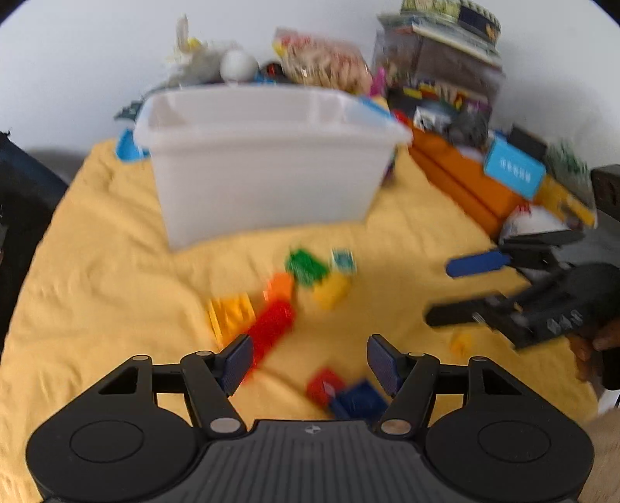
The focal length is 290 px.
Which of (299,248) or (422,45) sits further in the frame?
(422,45)

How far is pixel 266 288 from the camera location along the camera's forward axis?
0.254m

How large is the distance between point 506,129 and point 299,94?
593mm

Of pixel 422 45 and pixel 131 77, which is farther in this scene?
pixel 131 77

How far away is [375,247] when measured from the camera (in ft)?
1.074

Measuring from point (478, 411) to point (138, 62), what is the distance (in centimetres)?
87.8

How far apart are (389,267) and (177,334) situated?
0.730ft

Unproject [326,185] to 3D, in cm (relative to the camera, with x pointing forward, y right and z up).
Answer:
(28.3, 1.6, 9.1)

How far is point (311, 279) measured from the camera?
260 millimetres

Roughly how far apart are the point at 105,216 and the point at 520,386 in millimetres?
392

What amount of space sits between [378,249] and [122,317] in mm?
272

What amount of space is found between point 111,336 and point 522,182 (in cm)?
54.8

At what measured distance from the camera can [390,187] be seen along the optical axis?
45.4cm

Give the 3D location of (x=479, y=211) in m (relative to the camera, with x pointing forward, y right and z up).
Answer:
(0.415, 0.281, 0.108)

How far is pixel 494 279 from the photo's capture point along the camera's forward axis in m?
0.326

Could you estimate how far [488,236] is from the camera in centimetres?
40.6

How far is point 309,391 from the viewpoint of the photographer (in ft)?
0.632

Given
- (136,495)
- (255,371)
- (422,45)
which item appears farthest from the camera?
(422,45)

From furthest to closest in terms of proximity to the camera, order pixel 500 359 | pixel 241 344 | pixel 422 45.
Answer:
pixel 422 45 → pixel 500 359 → pixel 241 344

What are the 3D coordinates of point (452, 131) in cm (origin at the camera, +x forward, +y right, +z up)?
(43.5, 26.0, 26.4)

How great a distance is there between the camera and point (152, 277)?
233 millimetres

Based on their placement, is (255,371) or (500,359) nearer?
(255,371)

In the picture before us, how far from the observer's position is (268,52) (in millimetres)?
593
